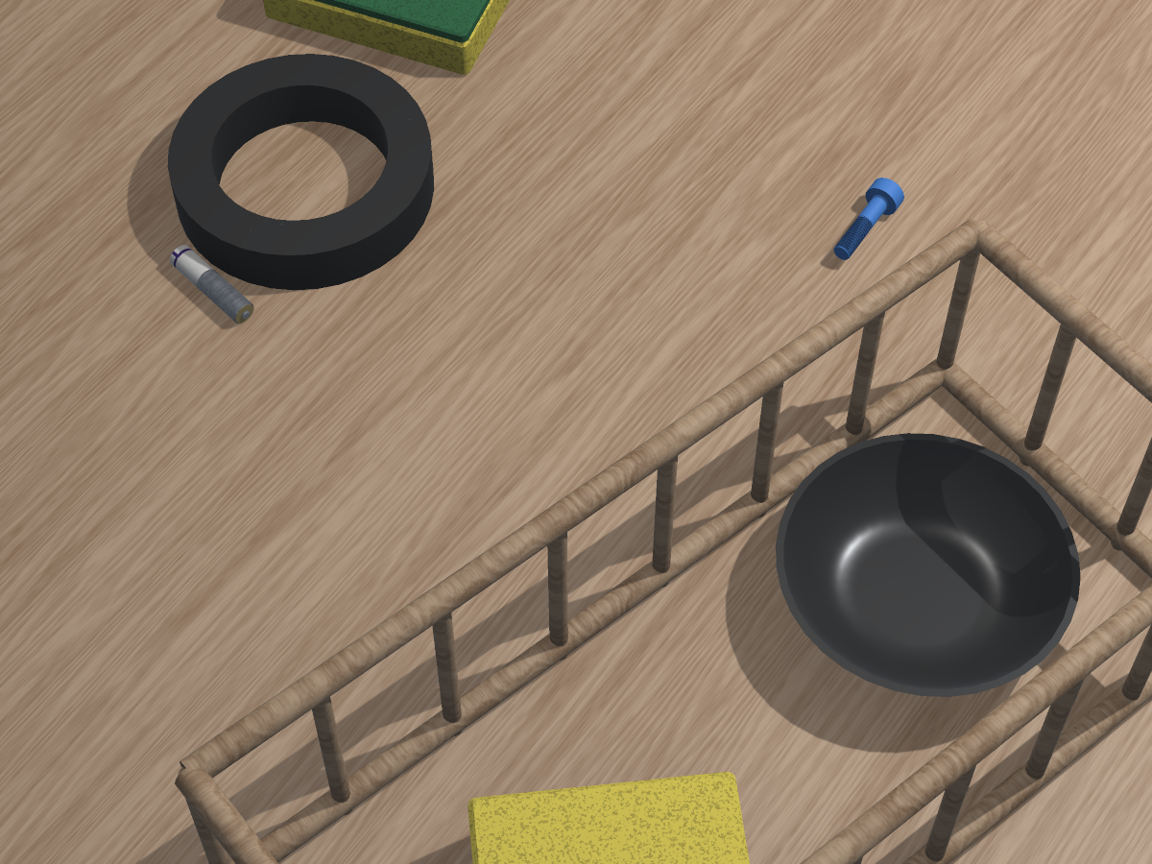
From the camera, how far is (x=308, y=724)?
828 millimetres

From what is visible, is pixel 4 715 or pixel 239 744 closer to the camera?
pixel 239 744

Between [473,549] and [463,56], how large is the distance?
0.249m

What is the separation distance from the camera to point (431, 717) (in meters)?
0.819

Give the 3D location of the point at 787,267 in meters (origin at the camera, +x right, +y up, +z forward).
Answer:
(0.091, 0.071, 0.946)

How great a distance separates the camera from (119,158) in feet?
3.215

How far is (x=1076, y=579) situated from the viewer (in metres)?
0.830

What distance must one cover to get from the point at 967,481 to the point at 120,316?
1.176 feet

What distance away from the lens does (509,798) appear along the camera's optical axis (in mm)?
777

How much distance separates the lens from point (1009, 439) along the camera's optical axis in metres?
0.887

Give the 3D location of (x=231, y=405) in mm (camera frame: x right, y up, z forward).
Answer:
(-141, 11, 908)

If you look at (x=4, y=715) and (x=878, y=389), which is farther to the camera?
(x=878, y=389)

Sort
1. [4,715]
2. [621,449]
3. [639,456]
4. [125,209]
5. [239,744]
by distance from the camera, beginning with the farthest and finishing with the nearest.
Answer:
[125,209] > [621,449] > [4,715] > [639,456] > [239,744]

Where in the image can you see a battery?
[211, 284]

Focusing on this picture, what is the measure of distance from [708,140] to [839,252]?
8.7 cm

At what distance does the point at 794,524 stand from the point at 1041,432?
108 millimetres

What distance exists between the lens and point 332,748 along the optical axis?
761 millimetres

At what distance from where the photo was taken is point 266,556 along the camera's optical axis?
2.849 feet
